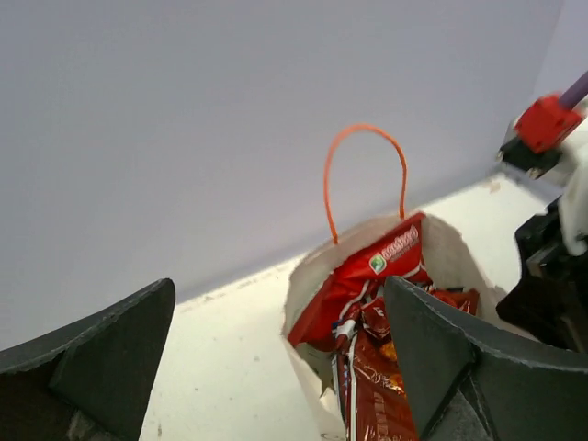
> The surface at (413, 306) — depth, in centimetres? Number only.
11
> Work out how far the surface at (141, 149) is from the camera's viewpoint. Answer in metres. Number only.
0.47
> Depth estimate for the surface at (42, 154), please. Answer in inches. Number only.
17
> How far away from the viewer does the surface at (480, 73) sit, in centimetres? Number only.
62
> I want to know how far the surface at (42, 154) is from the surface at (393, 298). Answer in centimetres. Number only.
46
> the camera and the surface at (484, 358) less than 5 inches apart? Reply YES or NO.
YES.
